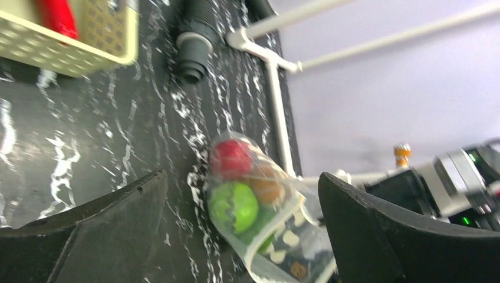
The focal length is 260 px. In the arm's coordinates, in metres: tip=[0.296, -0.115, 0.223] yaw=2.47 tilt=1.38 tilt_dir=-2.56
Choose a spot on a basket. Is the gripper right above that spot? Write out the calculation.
Basket: pixel (33, 45)
Where the gripper would land: (62, 196)
Error right in the image ≈ -0.070 m
Error up in the image ≈ 0.112 m
Image right, in the arm's axes = (cos(yaw), sin(yaw)) = (cos(2.47), sin(2.47)) = (-0.783, 0.622)
Image up, in the arm's axes = (-sin(yaw), cos(yaw)) = (-0.622, -0.783)
Move = error right × image right + error up × image up = -0.070 × (-0.783, 0.622) + 0.112 × (-0.622, -0.783) = (-0.015, -0.131) m
Goal = tip + move = (0.296, -0.115) + (-0.015, -0.131) = (0.281, -0.246) m
Length of the move = √((-0.015)² + (-0.131)²) = 0.132 m
Lined up (within 0.02 m)? 0.132 ≥ 0.02, so no
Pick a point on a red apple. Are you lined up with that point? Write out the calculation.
Red apple: pixel (232, 161)
Where the gripper would land: (62, 196)
Error right in the image ≈ 0.206 m
Error up in the image ≈ 0.075 m
Image right, in the arm's axes = (cos(yaw), sin(yaw)) = (cos(2.47), sin(2.47)) = (-0.783, 0.622)
Image up, in the arm's axes = (-sin(yaw), cos(yaw)) = (-0.622, -0.783)
Move = error right × image right + error up × image up = 0.206 × (-0.783, 0.622) + 0.075 × (-0.622, -0.783) = (-0.208, 0.069) m
Goal = tip + move = (0.296, -0.115) + (-0.208, 0.069) = (0.088, -0.046) m
Length of the move = √((-0.208)² + 0.069²) = 0.219 m
Lined up (within 0.02 m)? 0.219 ≥ 0.02, so no
